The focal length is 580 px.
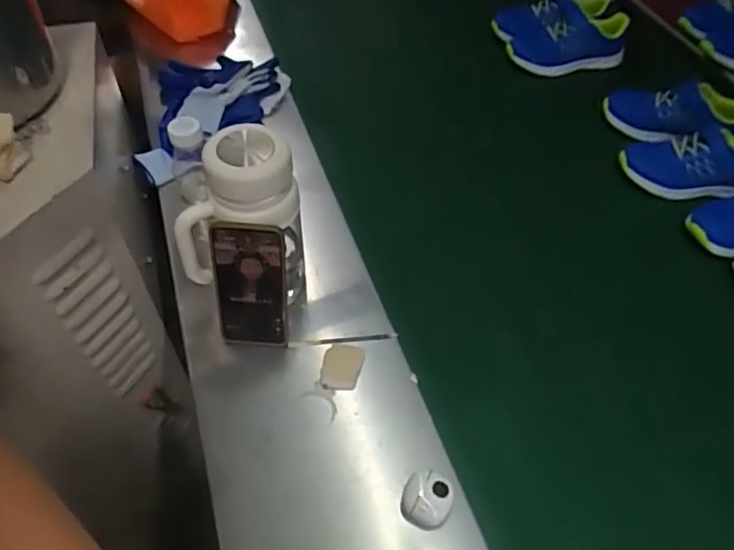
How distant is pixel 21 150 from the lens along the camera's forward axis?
592mm

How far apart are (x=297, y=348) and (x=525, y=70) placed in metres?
0.69

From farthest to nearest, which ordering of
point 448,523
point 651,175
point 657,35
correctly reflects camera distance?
point 657,35, point 651,175, point 448,523

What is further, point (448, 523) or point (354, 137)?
point (354, 137)

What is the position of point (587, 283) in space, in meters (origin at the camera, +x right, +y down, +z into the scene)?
(0.288, 0.012, 0.752)

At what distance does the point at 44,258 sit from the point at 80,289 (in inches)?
3.39

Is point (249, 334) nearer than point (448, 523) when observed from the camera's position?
No

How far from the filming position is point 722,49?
3.386ft

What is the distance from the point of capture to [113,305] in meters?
0.73

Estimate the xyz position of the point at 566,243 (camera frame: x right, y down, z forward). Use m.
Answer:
(0.249, -0.040, 0.718)

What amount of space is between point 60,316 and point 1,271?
0.11 meters

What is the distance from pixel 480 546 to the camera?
546 millimetres

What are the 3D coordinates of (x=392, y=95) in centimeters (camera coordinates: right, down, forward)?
(4.0, -27.9, 89.4)

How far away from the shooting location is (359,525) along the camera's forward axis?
55.9cm

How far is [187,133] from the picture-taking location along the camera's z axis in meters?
0.70

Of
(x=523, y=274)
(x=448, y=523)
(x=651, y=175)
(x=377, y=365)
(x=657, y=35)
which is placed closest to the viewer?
(x=448, y=523)

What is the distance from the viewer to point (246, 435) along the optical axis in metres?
0.61

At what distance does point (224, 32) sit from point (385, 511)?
37.14 inches

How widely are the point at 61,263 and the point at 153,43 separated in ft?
2.27

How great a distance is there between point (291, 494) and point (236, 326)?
0.646 ft

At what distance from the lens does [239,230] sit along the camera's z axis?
59.2 cm

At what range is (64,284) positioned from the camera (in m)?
0.63

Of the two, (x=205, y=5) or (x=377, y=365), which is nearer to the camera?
(x=377, y=365)
